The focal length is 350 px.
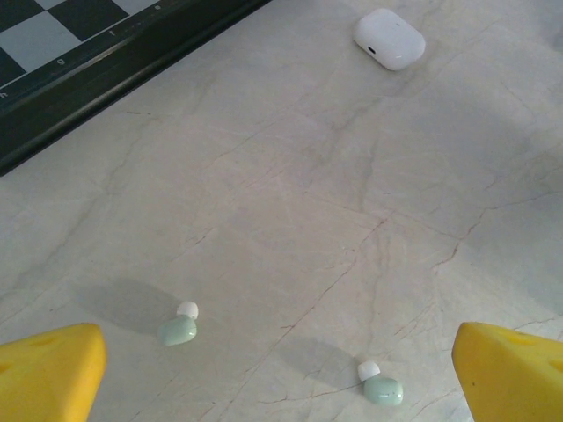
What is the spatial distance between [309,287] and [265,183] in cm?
7.9

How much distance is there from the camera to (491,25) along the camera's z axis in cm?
34.0

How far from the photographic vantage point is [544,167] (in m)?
0.277

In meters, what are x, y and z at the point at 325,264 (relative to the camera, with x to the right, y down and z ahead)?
(0.033, 0.034, 0.228)

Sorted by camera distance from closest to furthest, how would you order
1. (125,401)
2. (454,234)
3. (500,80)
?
(125,401) → (454,234) → (500,80)

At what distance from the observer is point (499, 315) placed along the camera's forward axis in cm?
22.5

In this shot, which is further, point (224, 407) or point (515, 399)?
point (224, 407)

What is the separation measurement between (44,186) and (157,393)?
154 millimetres

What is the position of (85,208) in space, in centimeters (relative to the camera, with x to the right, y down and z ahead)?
(-12.6, -0.2, 22.7)

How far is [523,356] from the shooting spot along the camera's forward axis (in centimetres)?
7.0

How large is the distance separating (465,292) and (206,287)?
0.171 metres

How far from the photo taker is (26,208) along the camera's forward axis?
22.4cm

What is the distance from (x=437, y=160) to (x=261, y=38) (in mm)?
183

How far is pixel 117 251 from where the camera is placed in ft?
0.717

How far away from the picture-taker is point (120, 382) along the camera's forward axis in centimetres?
19.0

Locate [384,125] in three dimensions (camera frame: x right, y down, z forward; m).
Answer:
(0.087, -0.070, 0.278)

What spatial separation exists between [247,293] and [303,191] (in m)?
0.082

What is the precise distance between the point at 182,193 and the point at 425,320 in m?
0.180

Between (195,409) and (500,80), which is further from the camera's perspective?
(500,80)

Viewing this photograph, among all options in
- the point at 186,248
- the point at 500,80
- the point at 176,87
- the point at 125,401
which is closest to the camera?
the point at 125,401

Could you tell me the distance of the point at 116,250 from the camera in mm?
219

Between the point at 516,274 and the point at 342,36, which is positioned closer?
the point at 516,274

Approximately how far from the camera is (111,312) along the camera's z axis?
0.204 meters
